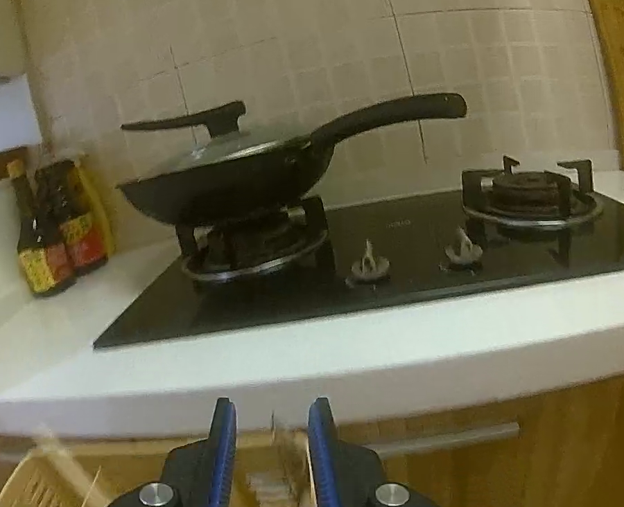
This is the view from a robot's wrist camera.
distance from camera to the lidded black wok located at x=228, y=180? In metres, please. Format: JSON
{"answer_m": 0.470}
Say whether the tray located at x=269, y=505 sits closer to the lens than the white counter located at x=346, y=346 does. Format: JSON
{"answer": true}
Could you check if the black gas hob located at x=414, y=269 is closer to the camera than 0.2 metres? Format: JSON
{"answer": false}
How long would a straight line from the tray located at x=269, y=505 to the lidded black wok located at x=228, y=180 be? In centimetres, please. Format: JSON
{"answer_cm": 35.5}
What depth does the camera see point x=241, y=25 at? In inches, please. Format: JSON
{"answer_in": 30.2}
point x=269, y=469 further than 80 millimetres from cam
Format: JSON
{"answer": true}
